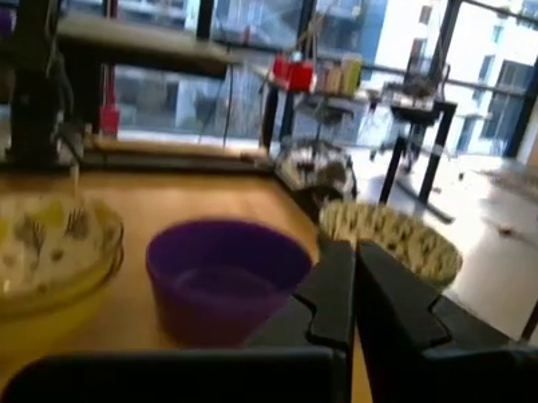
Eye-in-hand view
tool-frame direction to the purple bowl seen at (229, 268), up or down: down
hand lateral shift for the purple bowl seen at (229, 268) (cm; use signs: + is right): -8.3
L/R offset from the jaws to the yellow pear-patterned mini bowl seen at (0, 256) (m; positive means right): -0.220
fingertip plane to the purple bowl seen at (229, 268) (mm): 217
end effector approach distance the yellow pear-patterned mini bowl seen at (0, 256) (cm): 15.2
